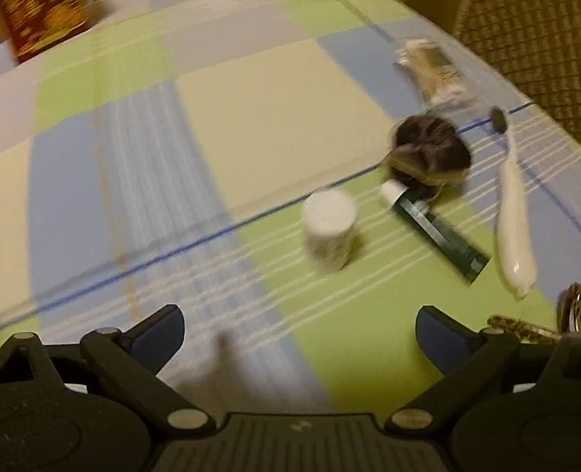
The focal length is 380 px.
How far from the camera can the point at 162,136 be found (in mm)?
276

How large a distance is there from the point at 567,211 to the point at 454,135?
0.386 ft

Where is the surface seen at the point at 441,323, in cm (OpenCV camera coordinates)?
(5.0, 3.0, 11.9)

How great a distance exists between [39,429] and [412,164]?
0.725 ft

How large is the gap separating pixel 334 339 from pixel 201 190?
12.9 cm

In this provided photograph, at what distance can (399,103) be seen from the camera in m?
0.298

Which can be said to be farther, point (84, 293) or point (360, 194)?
point (360, 194)

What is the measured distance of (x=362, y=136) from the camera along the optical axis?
276mm

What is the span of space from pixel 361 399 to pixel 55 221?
229 mm

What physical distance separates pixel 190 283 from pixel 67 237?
98mm

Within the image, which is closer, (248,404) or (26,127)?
(248,404)

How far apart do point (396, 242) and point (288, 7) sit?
1.047 ft

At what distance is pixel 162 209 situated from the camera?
24.1 centimetres

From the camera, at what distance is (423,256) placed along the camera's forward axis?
224mm

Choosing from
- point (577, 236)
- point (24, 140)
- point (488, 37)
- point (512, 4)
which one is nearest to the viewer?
point (577, 236)

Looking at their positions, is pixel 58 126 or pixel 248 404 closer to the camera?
pixel 248 404

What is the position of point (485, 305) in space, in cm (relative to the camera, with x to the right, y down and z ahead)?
(11.5, 4.3, 20.4)

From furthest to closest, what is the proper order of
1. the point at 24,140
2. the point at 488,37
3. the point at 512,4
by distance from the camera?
the point at 488,37 > the point at 512,4 > the point at 24,140

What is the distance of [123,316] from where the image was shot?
0.664 feet

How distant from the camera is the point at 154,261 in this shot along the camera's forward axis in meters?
0.222

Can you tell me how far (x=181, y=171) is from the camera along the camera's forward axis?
10.14 inches

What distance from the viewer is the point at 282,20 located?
1.220 ft

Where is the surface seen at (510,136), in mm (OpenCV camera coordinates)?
(186, -82, 278)
